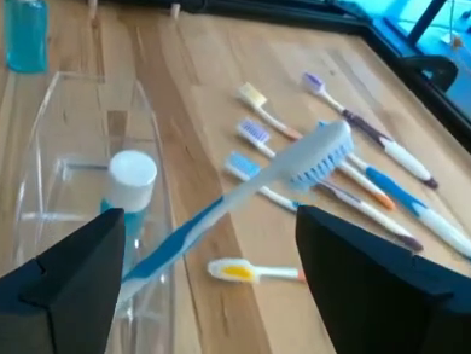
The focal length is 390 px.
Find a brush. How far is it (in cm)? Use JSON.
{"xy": [394, 149], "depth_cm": 39.8}
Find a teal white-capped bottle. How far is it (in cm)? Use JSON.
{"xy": [128, 195], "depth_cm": 18.0}
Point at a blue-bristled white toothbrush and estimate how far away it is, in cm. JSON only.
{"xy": [306, 163], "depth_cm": 14.4}
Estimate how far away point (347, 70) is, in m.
0.517
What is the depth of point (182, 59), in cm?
44.4
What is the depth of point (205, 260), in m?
0.266
